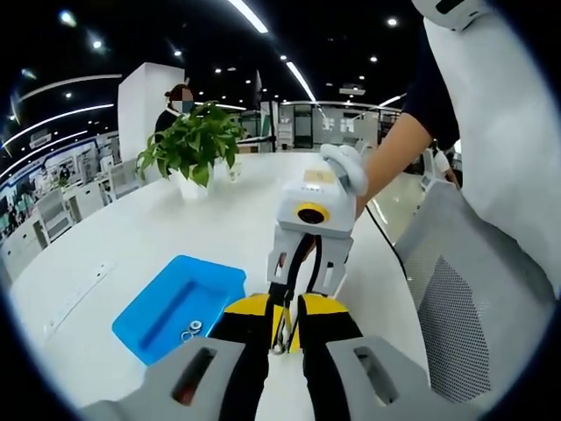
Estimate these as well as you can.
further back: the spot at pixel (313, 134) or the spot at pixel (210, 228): The spot at pixel (313, 134)
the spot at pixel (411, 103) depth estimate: 21 centimeters
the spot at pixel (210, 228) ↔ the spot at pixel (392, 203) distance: 291 centimeters
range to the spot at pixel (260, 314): 9 centimeters
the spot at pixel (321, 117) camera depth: 513 centimeters
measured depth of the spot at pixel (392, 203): 262 centimeters
